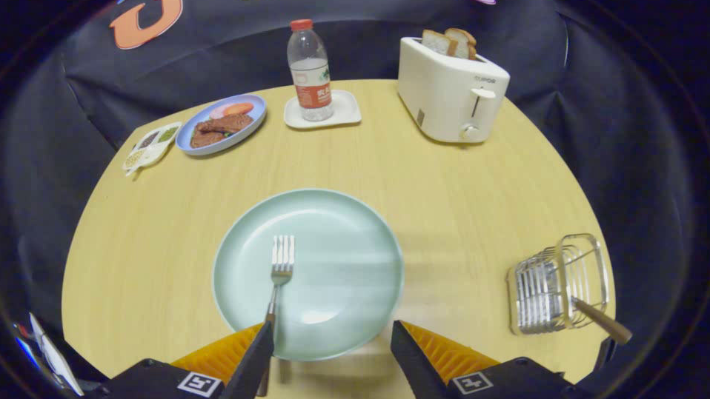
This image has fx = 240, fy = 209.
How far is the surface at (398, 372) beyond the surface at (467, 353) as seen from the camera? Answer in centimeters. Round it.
9 centimetres
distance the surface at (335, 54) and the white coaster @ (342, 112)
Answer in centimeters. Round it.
30 centimetres
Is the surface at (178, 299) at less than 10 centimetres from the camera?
no
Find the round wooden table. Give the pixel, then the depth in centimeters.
(460, 197), 32 centimetres
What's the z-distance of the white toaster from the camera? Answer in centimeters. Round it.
29 centimetres
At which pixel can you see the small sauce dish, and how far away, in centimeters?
(150, 147), 40 centimetres
